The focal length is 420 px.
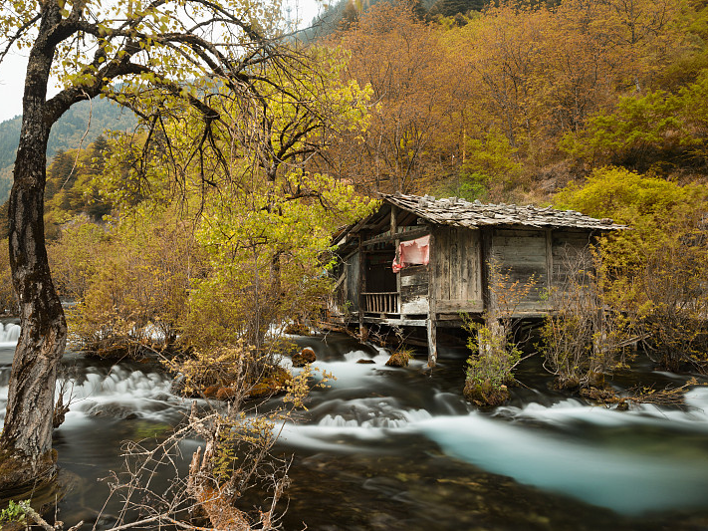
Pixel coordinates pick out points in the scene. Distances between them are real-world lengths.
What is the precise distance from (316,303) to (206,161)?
5.44 metres

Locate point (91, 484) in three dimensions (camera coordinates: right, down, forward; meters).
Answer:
(-3.76, 3.13, 5.85)

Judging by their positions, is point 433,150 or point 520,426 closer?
point 520,426

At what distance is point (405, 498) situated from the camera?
19.4 feet

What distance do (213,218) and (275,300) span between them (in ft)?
7.64

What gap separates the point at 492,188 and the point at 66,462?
26126mm

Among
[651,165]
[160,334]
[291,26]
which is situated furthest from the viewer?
[651,165]

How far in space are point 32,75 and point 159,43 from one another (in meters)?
1.85

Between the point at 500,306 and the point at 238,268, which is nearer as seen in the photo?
the point at 238,268

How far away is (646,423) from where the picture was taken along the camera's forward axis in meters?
9.19

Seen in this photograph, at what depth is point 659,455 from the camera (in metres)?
7.80

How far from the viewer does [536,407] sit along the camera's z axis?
10.0 meters

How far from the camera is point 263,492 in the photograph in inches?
226

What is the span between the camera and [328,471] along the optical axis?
264 inches

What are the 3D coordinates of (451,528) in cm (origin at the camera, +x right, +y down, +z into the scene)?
(121, 326, 526)

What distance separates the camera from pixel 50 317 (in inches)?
195

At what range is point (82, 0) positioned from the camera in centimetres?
404

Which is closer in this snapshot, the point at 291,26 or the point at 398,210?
the point at 291,26

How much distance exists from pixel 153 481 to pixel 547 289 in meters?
11.4

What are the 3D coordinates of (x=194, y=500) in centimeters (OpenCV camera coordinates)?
(-192, 283, 498)

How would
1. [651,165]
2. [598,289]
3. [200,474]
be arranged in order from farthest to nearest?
[651,165], [598,289], [200,474]

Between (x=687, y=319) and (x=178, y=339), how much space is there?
13528mm

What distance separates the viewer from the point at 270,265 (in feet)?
31.8
